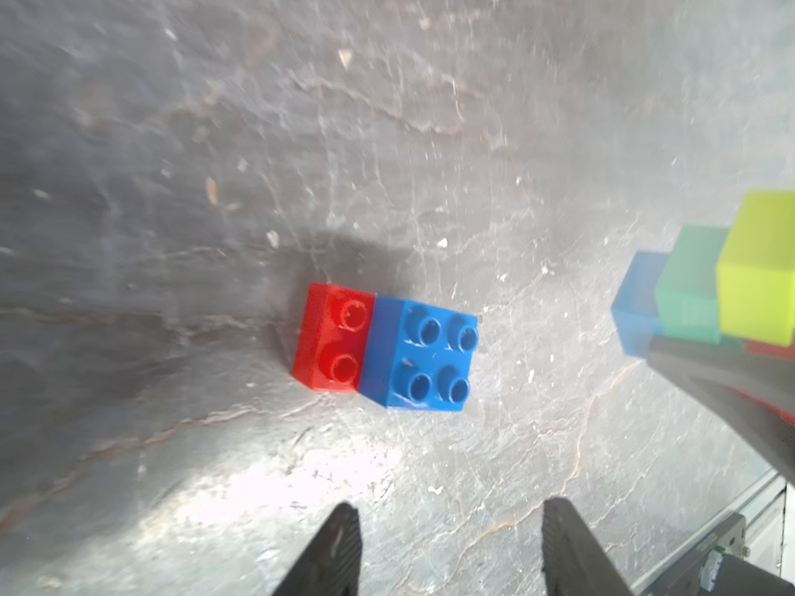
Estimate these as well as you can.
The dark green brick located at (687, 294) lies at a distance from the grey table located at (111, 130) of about 7.1 in.
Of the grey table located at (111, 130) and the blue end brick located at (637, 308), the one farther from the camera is the blue end brick.
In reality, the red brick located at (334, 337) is 0.9 in wide.
